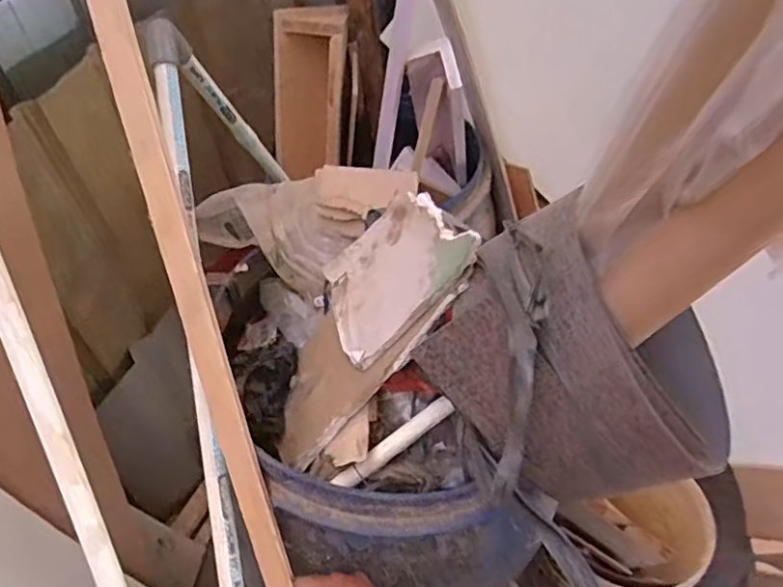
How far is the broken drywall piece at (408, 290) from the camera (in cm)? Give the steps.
Opposite edges: (446, 213), (341, 347)
Actual span: about 18.6 cm
Apparent span = sqrt((446 - 341)^2 + (347 - 213)^2) = 170 px
Focal length: about 610 px
Depth = focal length * actual span / apparent span = 610 * 18.6 / 170 = 66.7 cm
